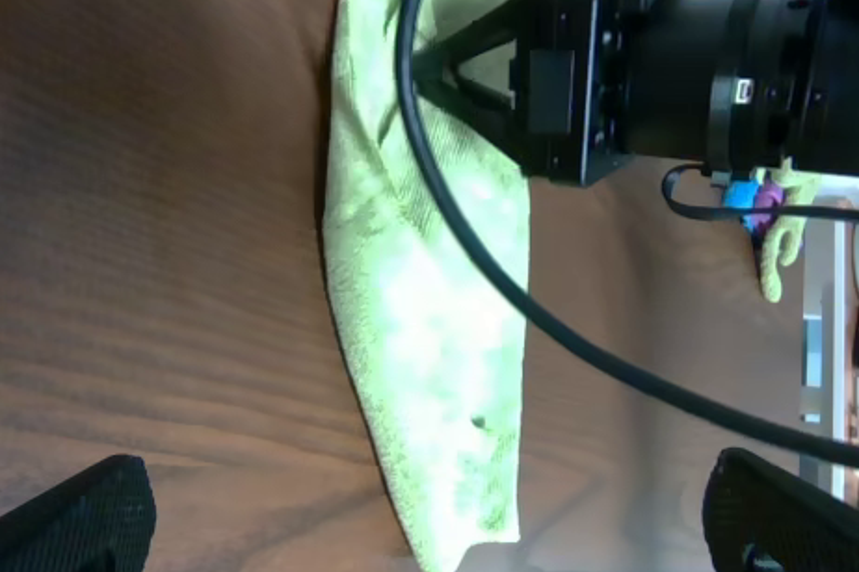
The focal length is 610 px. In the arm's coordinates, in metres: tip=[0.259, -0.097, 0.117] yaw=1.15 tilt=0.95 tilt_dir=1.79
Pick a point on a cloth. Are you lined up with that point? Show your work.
Cloth: pixel (432, 331)
Going straight down, the gripper lands at: (95, 392)
Offset right in the picture: about 0.134 m
Offset up in the picture: about 0.015 m
Picture right, in the arm's axes = (cos(yaw), sin(yaw)) = (cos(1.15), sin(1.15)) = (0.408, 0.913)
Picture up, in the arm's axes = (-sin(yaw), cos(yaw)) = (-0.913, 0.408)
Move = offset right * picture right + offset up * picture up = 0.134 * (0.408, 0.913) + 0.015 * (-0.913, 0.408) = (0.041, 0.128) m
Target = tip + move = (0.259, -0.097) + (0.041, 0.128) = (0.300, 0.031) m
Distance to move = sqrt(0.041^2 + 0.128^2) = 0.134 m
Lined up (within 0.02 m)? 0.134 >= 0.02, so no
